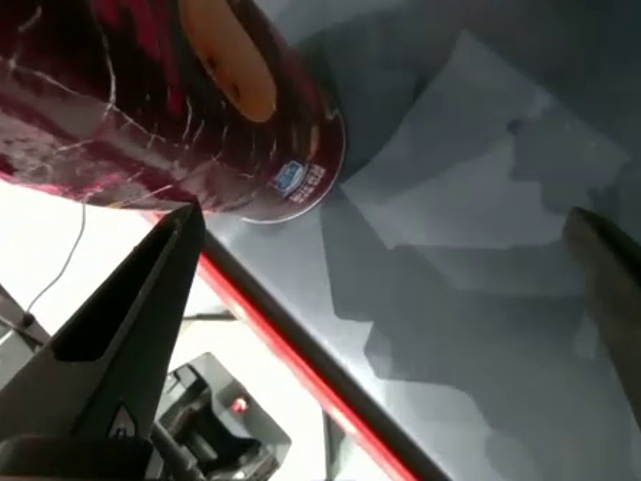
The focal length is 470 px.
Question: which of the point at (445, 362) and the point at (268, 102) does the camera see from farther away
Answer: The point at (445, 362).

Question: Please report the distance between the lens and the point at (379, 335).
Answer: 7.6 in.

Question: What distance separates the point at (631, 224) from the camera?
Answer: 7.0 in.

Question: Please report the distance between the lens and the point at (550, 450).
Answer: 7.0 in.

Question: Estimate depth: the point at (389, 76).
Answer: 7.9 in.

Question: For this image, determine the depth of the point at (532, 156).
Answer: 7.3 in.

